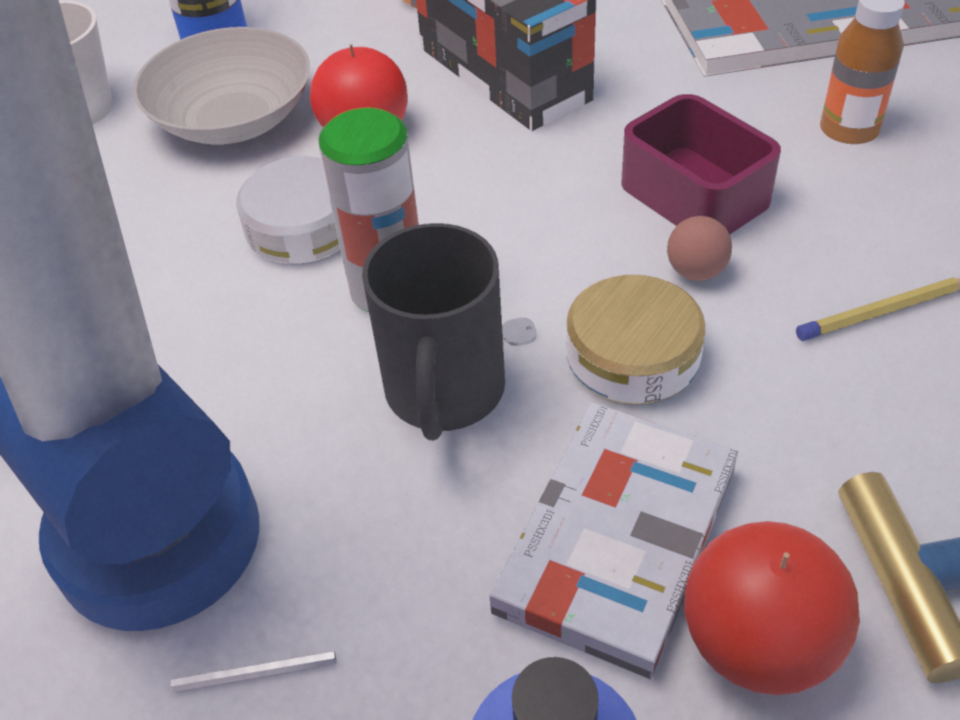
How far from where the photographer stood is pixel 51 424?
1.553 feet

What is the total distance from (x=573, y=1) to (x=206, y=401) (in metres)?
0.395

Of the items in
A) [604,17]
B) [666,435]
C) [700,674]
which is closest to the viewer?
[700,674]

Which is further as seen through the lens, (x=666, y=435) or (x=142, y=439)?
(x=666, y=435)

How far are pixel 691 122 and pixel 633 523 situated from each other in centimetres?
35.1

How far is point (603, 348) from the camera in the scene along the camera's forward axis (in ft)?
2.083

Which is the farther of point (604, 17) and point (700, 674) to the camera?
point (604, 17)

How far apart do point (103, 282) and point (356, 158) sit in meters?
0.211

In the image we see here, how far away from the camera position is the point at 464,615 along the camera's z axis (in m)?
0.563

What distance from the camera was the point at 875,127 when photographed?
79.6cm

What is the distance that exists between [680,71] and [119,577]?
0.597 meters

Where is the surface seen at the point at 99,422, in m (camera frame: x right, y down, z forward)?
(-0.171, 0.028, 0.476)

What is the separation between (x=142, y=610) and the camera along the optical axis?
547 mm

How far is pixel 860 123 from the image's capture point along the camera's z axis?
0.789 m

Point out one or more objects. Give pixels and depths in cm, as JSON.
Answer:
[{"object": "can", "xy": [634, 338], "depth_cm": 63.9}, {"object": "tray", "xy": [704, 154], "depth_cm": 79.5}]

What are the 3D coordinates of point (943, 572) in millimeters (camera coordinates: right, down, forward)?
(236, 108, 540)

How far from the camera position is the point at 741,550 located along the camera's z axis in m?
0.498

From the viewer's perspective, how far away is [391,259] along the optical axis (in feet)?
2.046
